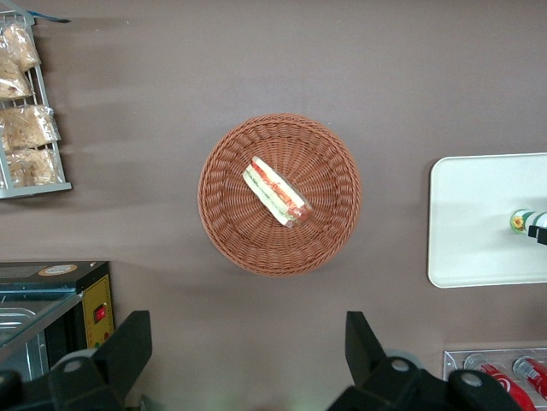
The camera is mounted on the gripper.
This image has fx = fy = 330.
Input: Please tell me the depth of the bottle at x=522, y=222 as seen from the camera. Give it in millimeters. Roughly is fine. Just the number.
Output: 606
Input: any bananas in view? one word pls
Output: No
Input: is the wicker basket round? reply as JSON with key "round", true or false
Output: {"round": true}
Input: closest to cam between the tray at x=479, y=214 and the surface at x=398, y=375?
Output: surface at x=398, y=375
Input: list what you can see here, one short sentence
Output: A wrapped sandwich in a round wicker basket, a white tray with a wrapped item, a wire rack of packaged bread, a black and yellow appliance, red bottles or cans in a clear bin, and black gripper parts.
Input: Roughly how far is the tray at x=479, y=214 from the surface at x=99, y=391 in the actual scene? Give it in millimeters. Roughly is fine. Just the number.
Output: 705
